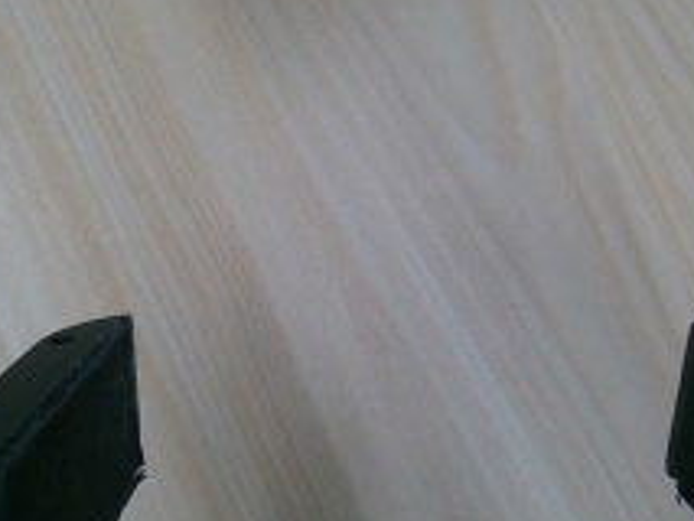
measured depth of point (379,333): 17.1 cm
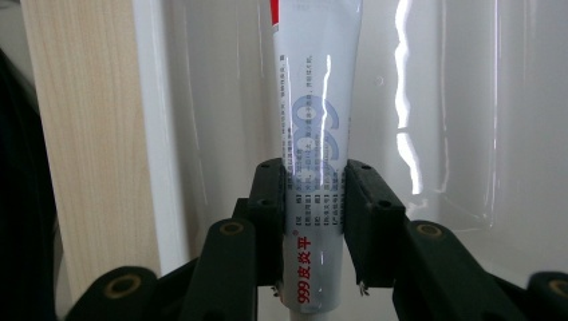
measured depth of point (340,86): 8.6 cm
